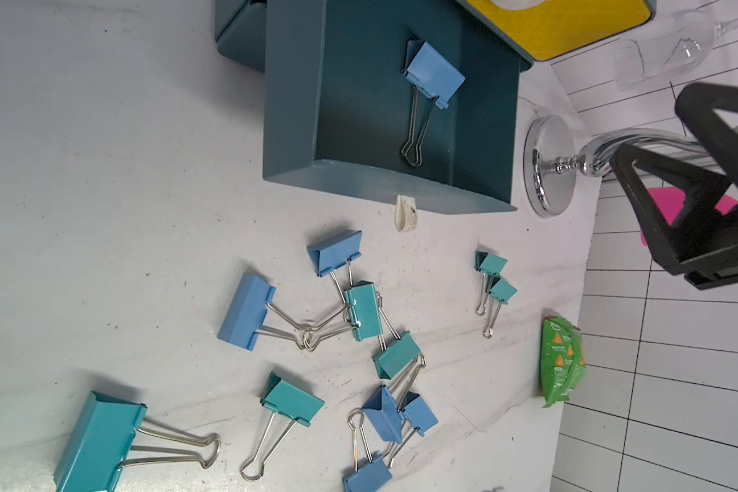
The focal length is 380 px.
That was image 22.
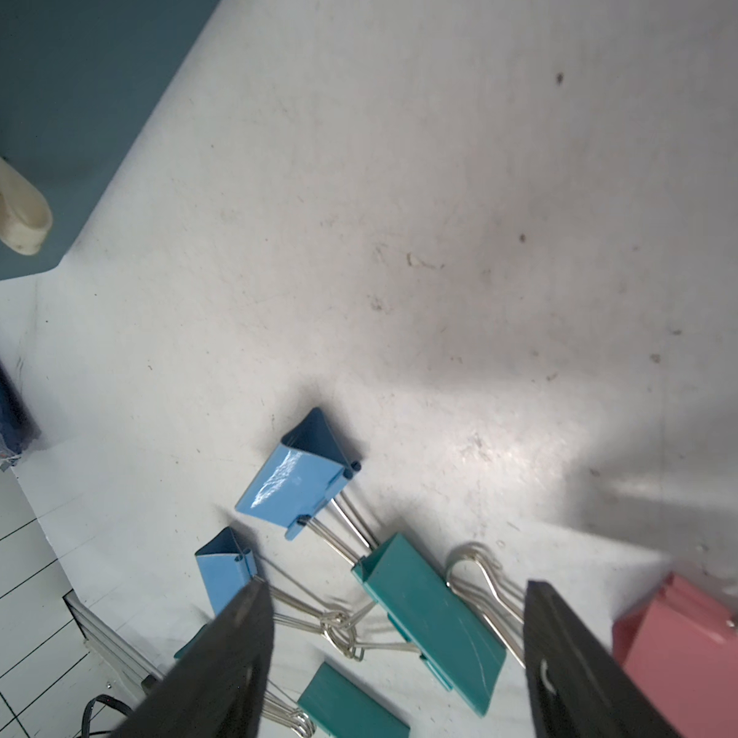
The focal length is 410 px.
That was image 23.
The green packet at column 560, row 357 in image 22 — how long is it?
Roughly 13.8 cm at its longest.
